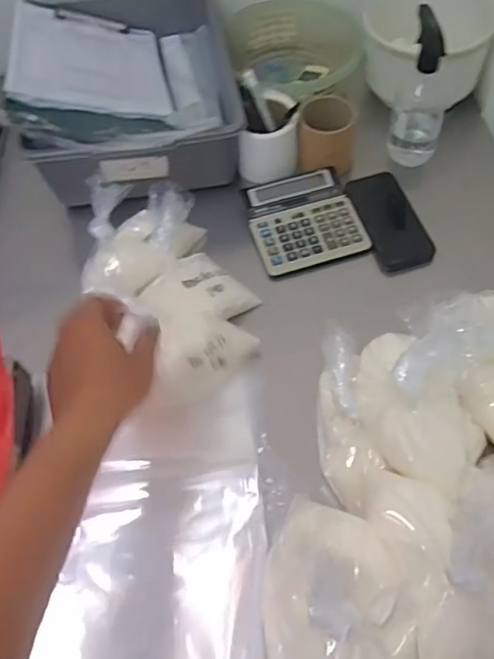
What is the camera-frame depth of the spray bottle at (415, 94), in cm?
77.7
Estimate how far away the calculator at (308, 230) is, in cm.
77.3
